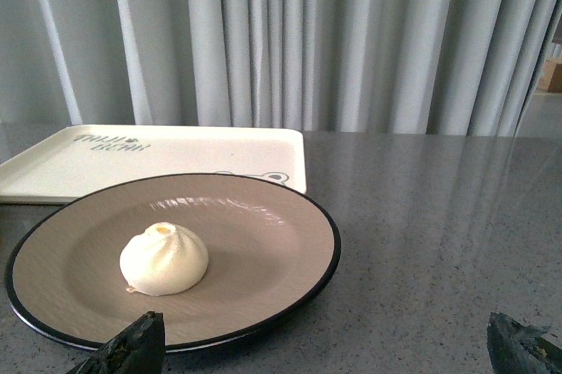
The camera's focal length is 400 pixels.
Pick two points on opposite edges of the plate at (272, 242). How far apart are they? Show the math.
True span ≈ 21.1 cm
Opposite edges: (7, 289), (339, 237)
Apparent span = √((339 − 7)² + (289 − 237)²) = 336 px
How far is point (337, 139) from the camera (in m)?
0.671
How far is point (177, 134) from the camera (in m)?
0.638
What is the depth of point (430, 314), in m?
0.293
